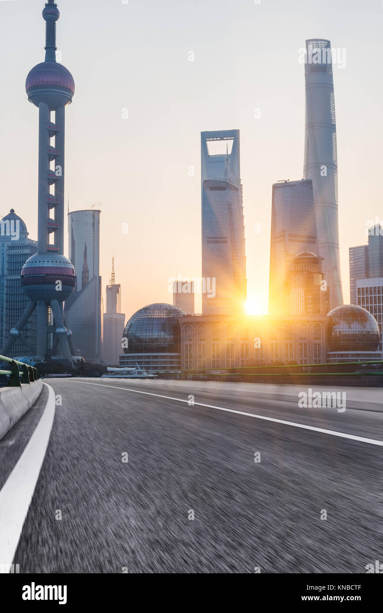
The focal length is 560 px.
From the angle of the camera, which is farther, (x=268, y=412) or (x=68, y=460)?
(x=268, y=412)

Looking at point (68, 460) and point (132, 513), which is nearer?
point (132, 513)

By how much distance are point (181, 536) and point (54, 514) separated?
3.15ft

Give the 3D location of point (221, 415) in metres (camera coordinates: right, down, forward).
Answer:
(0.54, 1.96, 10.06)

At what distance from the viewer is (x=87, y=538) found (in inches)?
121

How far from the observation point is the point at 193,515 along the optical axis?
3.50 metres

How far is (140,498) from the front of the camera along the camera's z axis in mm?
3969

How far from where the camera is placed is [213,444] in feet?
21.2

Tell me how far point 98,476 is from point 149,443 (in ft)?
6.00

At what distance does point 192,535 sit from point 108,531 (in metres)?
0.49

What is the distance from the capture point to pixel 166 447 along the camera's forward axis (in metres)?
6.27

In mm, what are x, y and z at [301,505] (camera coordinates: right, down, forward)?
(733, 1325, 3721)

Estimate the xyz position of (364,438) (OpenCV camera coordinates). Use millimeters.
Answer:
(2078, 1592, 6723)

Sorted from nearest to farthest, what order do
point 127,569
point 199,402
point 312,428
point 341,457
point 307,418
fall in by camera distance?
point 127,569, point 341,457, point 312,428, point 307,418, point 199,402

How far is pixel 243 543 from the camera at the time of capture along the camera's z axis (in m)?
2.93

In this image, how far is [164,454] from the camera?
5797 mm

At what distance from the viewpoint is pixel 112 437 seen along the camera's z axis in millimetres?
7254

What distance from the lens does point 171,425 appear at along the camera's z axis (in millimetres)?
8531

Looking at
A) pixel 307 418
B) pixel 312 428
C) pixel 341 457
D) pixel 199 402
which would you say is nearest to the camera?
pixel 341 457

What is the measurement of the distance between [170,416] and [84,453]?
398 cm

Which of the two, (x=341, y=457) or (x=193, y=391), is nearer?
(x=341, y=457)

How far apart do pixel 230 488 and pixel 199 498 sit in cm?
39

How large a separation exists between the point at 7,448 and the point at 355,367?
22.7 meters
